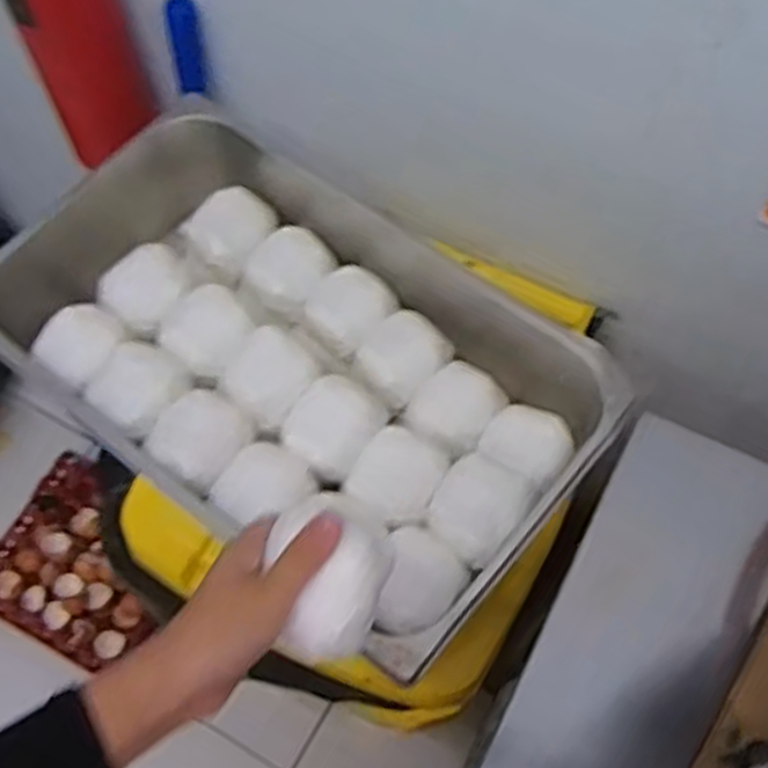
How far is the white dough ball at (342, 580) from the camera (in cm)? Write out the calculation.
Edges: (327, 492), (327, 662)
Physical size ≈ 9.3 cm
Size in pixels = 662 - 492 = 170 px
Focal length ≈ 890 px
Distance from the camera = focal length · physical size / size in pixels = 890 · 9.3 / 170 = 48.7 cm
